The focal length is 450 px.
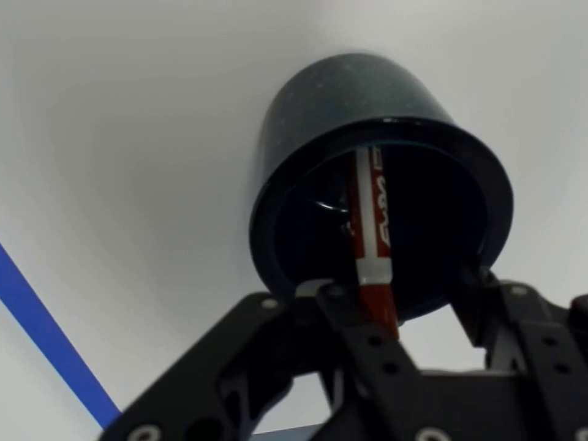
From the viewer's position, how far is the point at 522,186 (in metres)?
0.27

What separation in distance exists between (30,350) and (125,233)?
133 mm

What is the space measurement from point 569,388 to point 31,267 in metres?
0.30

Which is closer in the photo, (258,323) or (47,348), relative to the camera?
(258,323)

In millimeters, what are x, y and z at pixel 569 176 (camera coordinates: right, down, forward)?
(167, -27, 264)

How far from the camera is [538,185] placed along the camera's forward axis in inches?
10.53

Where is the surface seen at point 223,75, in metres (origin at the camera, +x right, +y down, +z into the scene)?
(-0.034, -0.071, 0.223)

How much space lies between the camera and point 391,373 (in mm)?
86

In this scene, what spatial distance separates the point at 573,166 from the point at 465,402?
0.755 ft

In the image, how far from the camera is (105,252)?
283 mm

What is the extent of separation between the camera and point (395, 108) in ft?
0.49

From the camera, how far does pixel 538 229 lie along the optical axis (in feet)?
0.94

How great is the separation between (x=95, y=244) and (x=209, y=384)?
0.705 feet

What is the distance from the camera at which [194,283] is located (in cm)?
30.1

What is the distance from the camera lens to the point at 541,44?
0.22m

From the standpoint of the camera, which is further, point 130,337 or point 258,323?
point 130,337

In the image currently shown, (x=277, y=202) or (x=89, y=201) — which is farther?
(x=89, y=201)

